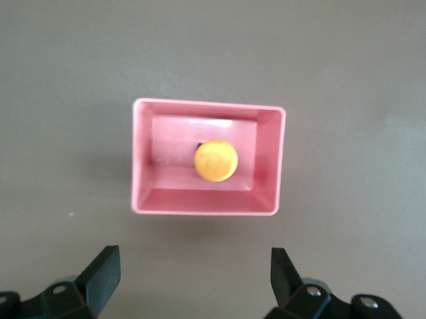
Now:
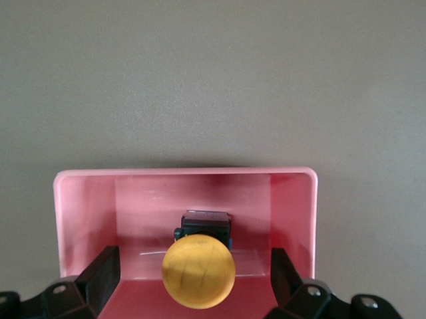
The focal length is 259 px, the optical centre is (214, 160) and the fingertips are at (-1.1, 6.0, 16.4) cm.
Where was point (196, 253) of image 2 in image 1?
[216, 148]
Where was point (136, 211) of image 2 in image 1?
[166, 140]
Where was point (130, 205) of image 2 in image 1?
[162, 135]
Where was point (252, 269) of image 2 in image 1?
[241, 186]
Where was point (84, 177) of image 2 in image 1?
[148, 105]
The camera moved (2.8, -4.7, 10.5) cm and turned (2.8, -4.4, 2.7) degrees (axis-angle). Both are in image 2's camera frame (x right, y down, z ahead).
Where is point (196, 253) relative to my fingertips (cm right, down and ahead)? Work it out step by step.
In image 1: (216, 148)
Lens distortion: small
With the camera's turn undone = (216, 148) rotated by (-2.8, 4.4, -2.7) degrees = (236, 160)
Parallax in y = 160 - 253 = -93 px
Pixels from centre = 160 - 160 = 0 px
Depth = (focal length * move down - pixels from centre * move ahead) / parallax = (259 * (-4.7) - 0 * 10.5) / (-93) = (-1217.3 - 0) / (-93) = -1217.3 / (-93) = 13.1 cm
Right of the camera = (x - centre x) * depth / focal length = (196 - 214) * 13.1 / 259 = -0.9 cm
Down from the camera = (y - centre y) * depth / focal length = (253 - 160) * 13.1 / 259 = 4.7 cm
From the fingertips = (right, down, depth) - fingertips = (-0.9, 4.7, 13.1) - (-1.1, 6.0, 16.4) = (0.2, -1.3, -3.3) cm
Is that point where the fingertips would close? maybe
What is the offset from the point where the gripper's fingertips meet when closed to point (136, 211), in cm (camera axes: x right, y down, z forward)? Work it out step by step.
In image 1: (166, 140)
Lens distortion: small
With the camera's turn undone = (166, 140) rotated by (-2.8, 4.4, -2.7) degrees = (186, 155)
Parallax in y = 155 - 211 = -56 px
Pixels from centre = 155 - 160 = -5 px
Depth = (focal length * move down - pixels from centre * move ahead) / parallax = (259 * (-4.7) - (-5) * 10.5) / (-56) = (-1217.3 - (-52.5)) / (-56) = -1164.8 / (-56) = 20.8 cm
Right of the camera = (x - centre x) * depth / focal length = (136 - 214) * 20.8 / 259 = -6.3 cm
Down from the camera = (y - centre y) * depth / focal length = (211 - 160) * 20.8 / 259 = 4.1 cm
From the fingertips = (right, down, depth) - fingertips = (-6.3, 4.1, 20.8) - (-1.1, 6.0, 16.4) = (-5.2, -1.9, 4.4) cm
Is that point where the fingertips would close? no
